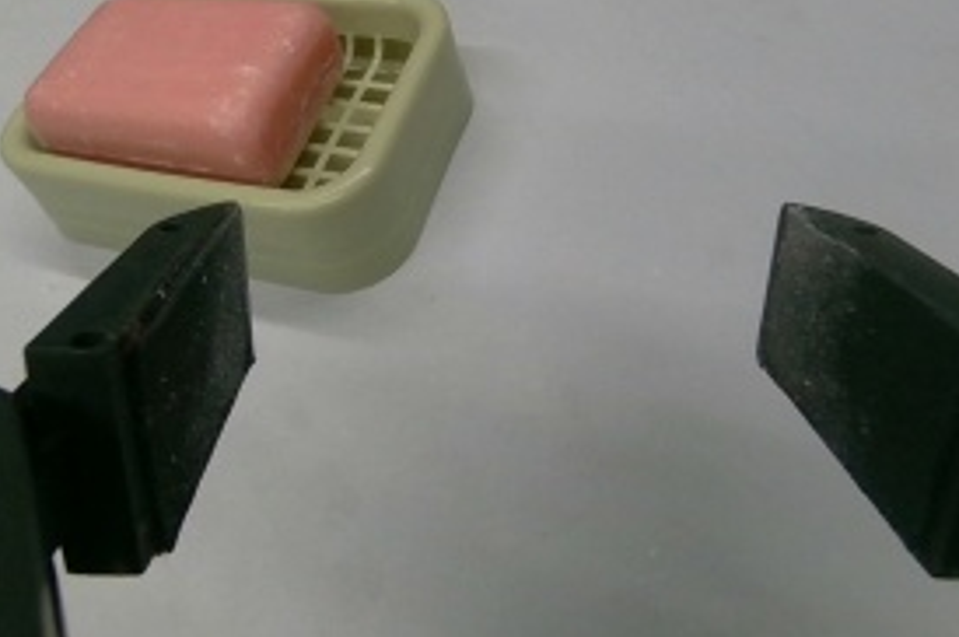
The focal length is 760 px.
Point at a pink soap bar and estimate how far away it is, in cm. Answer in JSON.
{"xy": [183, 89], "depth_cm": 19.3}
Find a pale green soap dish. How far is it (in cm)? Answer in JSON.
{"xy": [334, 225], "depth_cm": 18.2}
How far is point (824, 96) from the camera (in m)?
0.208
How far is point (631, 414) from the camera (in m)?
0.166
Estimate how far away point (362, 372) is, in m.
0.185
